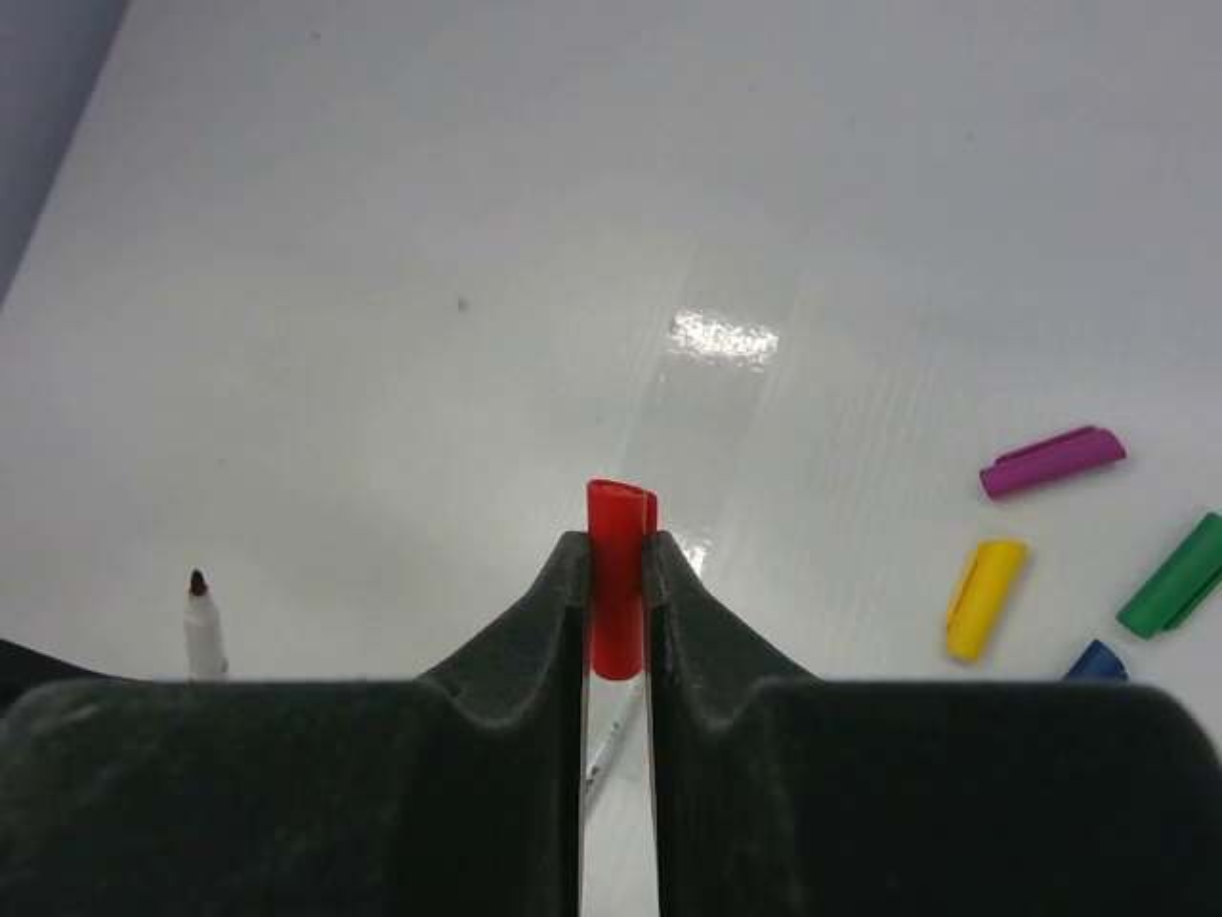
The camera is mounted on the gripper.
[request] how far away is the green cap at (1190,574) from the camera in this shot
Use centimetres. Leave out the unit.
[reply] 21.9
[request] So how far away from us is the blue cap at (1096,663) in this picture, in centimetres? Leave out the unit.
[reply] 22.4
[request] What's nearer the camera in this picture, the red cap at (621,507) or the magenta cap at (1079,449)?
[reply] red cap
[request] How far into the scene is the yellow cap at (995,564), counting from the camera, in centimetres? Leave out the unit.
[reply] 24.1
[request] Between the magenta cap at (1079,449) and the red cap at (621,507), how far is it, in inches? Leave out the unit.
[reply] 7.0
